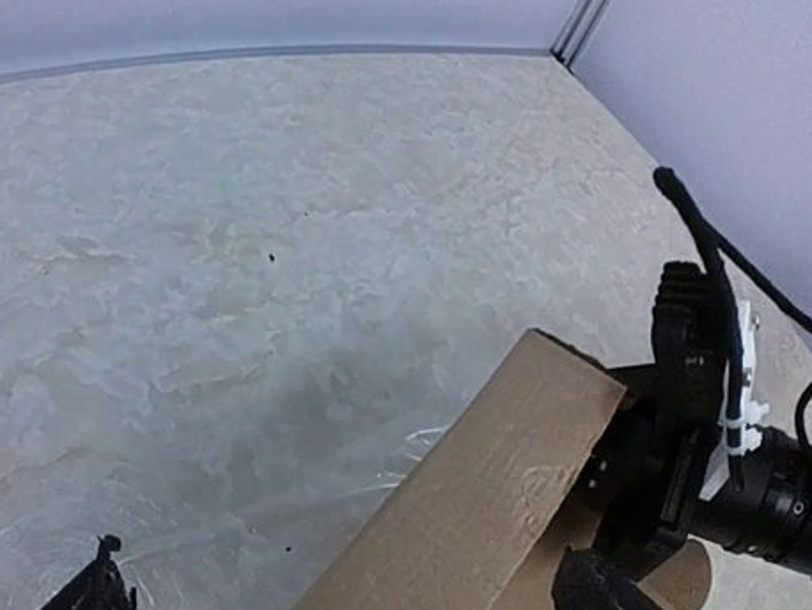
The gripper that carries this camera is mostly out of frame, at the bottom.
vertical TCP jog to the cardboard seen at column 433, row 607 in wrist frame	8 centimetres down
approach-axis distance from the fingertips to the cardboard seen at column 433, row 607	5 centimetres
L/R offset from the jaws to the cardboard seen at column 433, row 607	3 centimetres right
